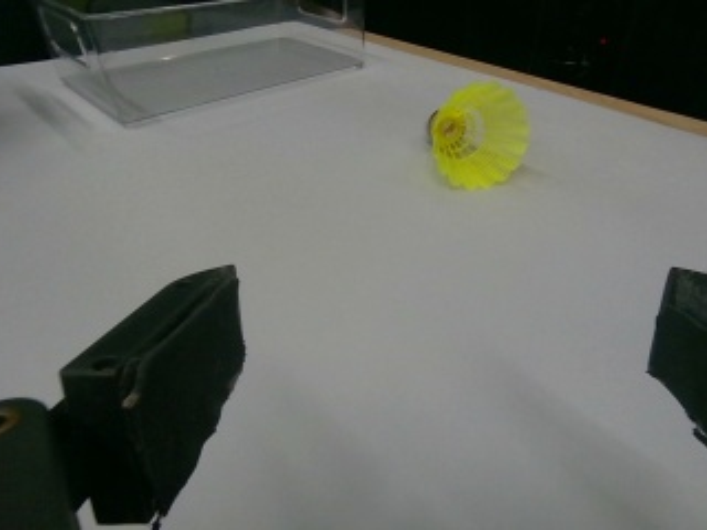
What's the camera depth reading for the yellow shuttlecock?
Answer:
Approx. 12.0 inches
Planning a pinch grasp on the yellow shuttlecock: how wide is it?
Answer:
Approx. 2.3 inches
